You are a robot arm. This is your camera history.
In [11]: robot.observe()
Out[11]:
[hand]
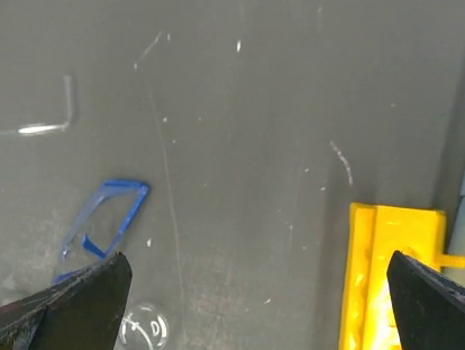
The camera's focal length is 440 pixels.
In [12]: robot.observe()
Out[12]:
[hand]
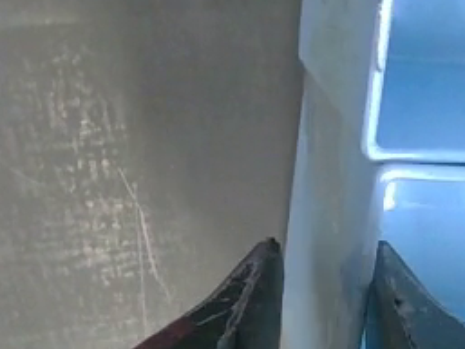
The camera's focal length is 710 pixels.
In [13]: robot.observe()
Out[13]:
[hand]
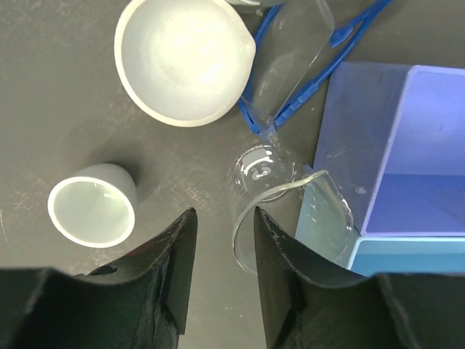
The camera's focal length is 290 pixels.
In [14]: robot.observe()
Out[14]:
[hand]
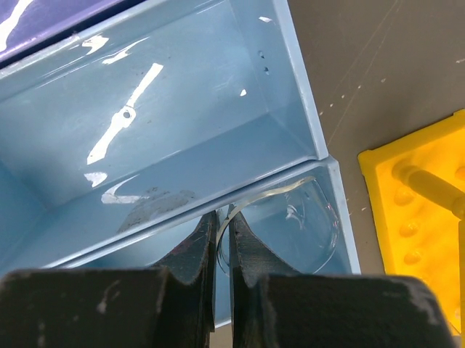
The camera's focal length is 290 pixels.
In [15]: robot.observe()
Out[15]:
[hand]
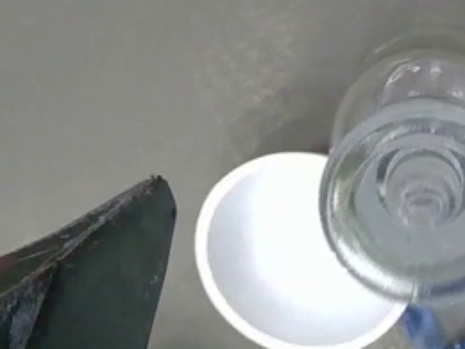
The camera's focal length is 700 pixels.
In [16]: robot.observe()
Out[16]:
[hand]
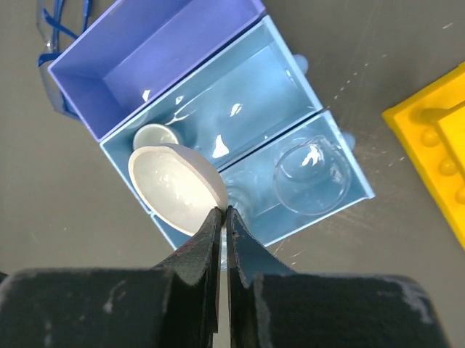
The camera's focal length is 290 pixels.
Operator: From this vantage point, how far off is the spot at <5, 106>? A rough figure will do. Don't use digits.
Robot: three hundred twenty-eight millimetres
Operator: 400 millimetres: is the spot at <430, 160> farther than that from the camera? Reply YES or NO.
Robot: NO
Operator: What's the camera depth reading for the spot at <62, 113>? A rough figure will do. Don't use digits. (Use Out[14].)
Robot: one hundred sixty-five millimetres
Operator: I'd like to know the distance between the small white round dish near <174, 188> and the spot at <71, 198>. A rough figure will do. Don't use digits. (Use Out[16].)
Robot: two hundred forty millimetres
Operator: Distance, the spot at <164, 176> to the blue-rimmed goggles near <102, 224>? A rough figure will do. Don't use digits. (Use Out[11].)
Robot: sixty-eight millimetres
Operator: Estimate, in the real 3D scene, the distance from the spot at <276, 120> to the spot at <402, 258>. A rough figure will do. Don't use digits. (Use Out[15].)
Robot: ninety-seven millimetres
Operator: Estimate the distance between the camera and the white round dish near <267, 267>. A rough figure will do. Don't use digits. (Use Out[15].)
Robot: two hundred twenty millimetres
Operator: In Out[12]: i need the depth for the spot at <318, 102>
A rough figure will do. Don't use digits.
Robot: one hundred fifty-five millimetres
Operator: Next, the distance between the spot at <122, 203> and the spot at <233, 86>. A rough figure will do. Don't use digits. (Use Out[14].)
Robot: ninety-two millimetres
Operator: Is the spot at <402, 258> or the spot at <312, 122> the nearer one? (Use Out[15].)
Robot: the spot at <402, 258>
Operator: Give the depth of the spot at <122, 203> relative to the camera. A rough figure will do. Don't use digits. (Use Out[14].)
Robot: one hundred fifty-two millimetres
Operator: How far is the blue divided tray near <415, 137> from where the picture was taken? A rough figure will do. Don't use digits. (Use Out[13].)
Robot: one hundred ninety-one millimetres
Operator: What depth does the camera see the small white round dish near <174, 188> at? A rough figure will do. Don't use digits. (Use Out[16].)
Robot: one hundred sixty-eight millimetres
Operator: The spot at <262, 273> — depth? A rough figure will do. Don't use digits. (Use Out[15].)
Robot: two hundred twenty millimetres
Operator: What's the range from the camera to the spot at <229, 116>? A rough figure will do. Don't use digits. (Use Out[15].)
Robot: two hundred twenty-two millimetres
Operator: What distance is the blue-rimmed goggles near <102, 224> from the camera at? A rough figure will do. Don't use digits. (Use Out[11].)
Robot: three hundred eighty-eight millimetres
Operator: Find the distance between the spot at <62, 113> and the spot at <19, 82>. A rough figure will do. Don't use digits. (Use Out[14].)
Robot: twenty-four millimetres
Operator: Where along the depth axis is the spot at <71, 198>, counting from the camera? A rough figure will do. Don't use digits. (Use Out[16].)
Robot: three hundred forty-four millimetres
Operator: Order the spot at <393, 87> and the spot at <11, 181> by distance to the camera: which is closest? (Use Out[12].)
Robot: the spot at <393, 87>
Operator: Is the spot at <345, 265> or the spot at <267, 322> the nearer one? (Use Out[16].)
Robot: the spot at <267, 322>
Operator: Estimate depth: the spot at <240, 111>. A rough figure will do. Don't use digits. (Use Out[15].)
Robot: two hundred twenty-one millimetres
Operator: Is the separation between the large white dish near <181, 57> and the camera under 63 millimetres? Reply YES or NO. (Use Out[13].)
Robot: NO
